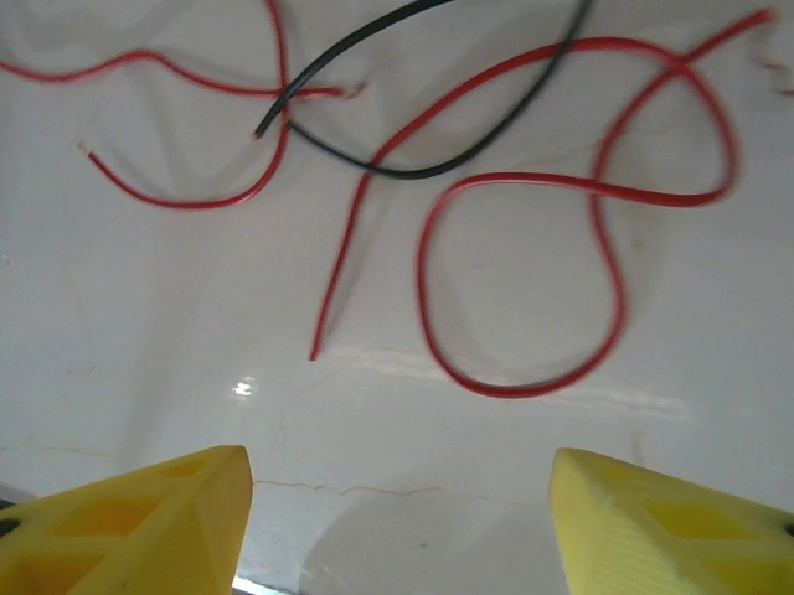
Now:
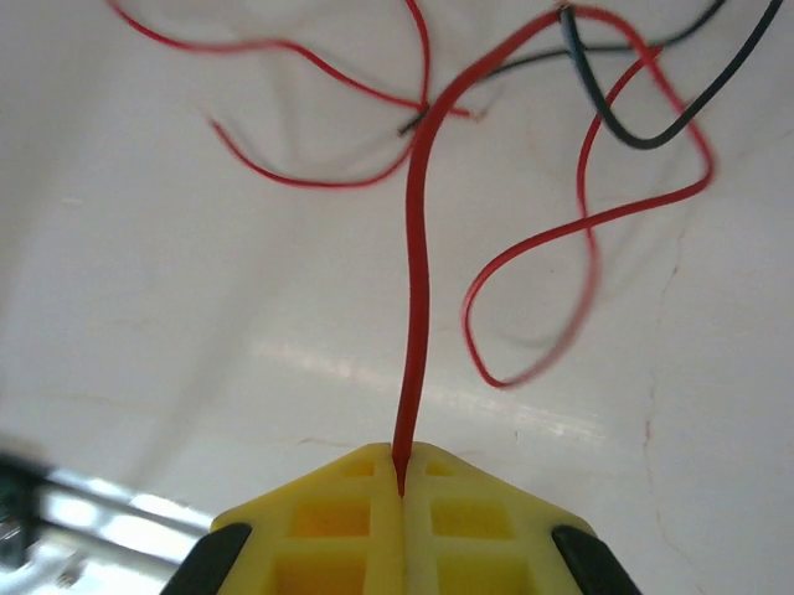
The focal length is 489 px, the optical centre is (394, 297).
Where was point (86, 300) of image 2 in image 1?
[38, 354]
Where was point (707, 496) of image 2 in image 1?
hidden
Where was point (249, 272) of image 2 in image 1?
[167, 307]
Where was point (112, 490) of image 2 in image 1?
hidden
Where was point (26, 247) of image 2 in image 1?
out of view
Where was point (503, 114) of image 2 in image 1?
[381, 82]
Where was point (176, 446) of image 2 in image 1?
hidden
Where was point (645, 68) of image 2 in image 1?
out of view
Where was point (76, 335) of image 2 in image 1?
[38, 388]
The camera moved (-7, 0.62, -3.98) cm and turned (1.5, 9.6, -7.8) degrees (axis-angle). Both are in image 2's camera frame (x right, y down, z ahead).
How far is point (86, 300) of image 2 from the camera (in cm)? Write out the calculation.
Match in image 1: (38, 354)
Lens distortion: small
With the camera's turn undone = (38, 354) rotated by (-1.5, -9.6, 7.8) degrees = (-114, 314)
Parallax in x = -114 - 86 = -200 px
Pixels from centre = -114 - 394 = -508 px
Depth = (focal length * move right - pixels from centre * move ahead) / parallax = (489 * (-7) - (-508) * (-3.98)) / (-200) = (-3423 - 2021.84) / (-200) = -5444.84 / (-200) = 27.2 cm
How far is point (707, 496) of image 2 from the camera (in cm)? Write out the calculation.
Match in image 1: hidden, so can't triangulate
Depth by eye ≈ 22.6 cm
